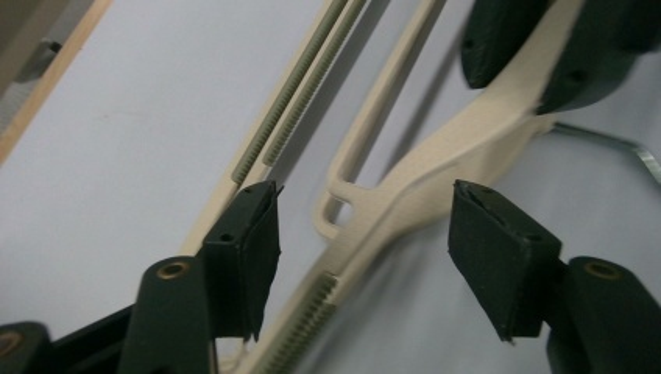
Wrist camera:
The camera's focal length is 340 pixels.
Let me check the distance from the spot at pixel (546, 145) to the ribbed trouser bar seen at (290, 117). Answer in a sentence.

It comes to 5 inches.

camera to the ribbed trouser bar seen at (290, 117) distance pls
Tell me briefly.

7 inches or so.

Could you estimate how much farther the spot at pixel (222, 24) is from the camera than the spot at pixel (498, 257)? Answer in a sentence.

The spot at pixel (222, 24) is farther by 7 inches.

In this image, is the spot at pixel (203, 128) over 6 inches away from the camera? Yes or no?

yes

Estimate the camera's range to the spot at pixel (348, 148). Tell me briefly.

Around 7 inches.

